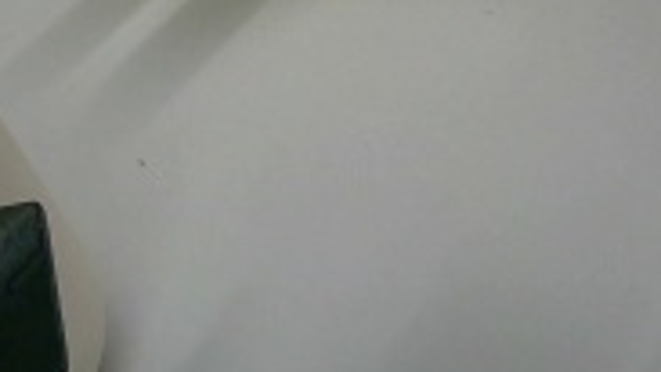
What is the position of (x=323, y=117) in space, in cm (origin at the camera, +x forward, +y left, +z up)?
(20.1, 0.2, 1.7)

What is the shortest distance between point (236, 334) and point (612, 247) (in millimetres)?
77

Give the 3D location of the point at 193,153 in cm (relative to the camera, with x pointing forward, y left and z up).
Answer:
(20.4, 3.5, 0.8)

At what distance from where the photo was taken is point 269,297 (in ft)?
0.534

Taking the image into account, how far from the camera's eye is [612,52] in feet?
0.626

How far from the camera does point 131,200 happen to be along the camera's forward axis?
0.197 meters

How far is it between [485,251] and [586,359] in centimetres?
3.2

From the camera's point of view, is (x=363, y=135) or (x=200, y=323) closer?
(x=200, y=323)

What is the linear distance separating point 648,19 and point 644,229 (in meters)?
0.069

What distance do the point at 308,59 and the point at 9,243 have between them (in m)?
0.142

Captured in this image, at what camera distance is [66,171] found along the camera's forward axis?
0.211 metres

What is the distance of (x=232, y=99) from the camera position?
0.215 metres

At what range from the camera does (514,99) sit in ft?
0.616

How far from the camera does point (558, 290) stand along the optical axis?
146mm

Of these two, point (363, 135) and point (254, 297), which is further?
point (363, 135)

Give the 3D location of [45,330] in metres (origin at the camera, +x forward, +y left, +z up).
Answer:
(0.092, 0.034, -0.017)

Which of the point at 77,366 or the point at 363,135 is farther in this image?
the point at 363,135

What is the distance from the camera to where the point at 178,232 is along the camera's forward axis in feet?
0.604

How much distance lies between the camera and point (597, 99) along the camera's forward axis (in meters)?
0.181

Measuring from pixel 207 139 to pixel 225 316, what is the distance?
2.33 inches

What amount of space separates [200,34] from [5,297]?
0.169 meters
